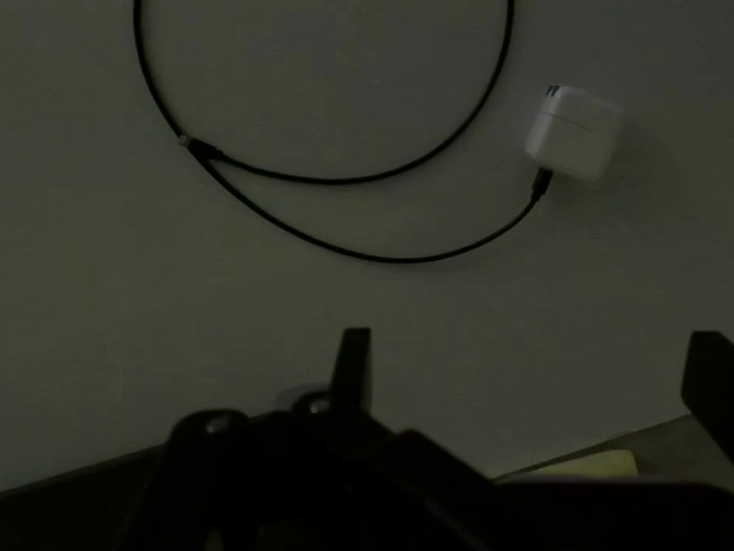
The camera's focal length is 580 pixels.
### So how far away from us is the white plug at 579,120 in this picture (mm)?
327 millimetres.

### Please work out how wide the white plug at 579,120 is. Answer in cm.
4.7 centimetres.

